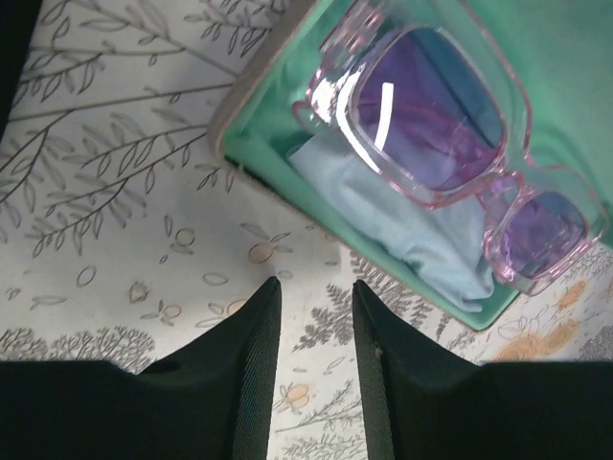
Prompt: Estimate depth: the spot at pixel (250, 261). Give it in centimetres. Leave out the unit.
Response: 14.3

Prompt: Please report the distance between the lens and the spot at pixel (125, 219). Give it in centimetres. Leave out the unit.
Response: 12.0

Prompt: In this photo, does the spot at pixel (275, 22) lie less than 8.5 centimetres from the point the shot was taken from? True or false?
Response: false

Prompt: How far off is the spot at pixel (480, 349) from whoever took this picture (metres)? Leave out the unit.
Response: 0.233

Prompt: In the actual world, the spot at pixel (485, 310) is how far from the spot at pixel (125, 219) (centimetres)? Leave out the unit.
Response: 15.5

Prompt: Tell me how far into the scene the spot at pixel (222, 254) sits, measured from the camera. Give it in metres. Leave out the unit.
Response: 0.137

